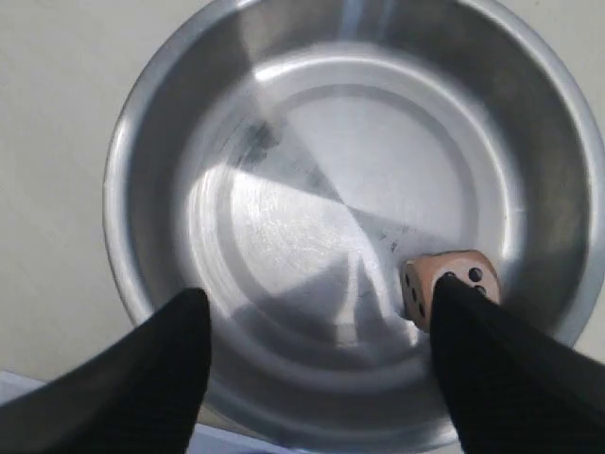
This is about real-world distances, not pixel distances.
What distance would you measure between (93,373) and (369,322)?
5.45 inches

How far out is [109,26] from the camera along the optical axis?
228 mm

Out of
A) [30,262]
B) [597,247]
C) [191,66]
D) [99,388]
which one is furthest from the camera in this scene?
[30,262]

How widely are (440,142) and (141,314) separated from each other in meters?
0.14

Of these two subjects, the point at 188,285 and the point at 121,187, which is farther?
the point at 188,285

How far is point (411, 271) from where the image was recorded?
0.18 metres

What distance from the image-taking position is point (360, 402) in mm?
173

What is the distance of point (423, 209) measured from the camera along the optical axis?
207mm

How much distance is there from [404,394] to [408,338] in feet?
0.09

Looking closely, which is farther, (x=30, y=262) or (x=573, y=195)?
(x=30, y=262)

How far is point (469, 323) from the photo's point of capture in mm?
94

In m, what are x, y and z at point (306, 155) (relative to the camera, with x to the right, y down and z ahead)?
(0.002, -0.024, 0.213)

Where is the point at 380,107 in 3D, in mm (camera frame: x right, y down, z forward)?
(37, -47, 216)

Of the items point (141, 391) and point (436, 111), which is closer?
point (141, 391)

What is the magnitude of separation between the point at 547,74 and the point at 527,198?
50 millimetres

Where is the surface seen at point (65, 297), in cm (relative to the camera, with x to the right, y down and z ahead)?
(-10.2, 3.8, 20.3)

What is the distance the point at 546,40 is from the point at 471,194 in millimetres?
88

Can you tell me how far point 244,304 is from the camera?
20.0 centimetres

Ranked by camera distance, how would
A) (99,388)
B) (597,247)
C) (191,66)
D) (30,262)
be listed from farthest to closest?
(30,262)
(191,66)
(597,247)
(99,388)

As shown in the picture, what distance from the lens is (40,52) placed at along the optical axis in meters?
0.23

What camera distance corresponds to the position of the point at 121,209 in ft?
0.55

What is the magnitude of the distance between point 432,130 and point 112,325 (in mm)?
165

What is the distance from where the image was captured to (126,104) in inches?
6.77
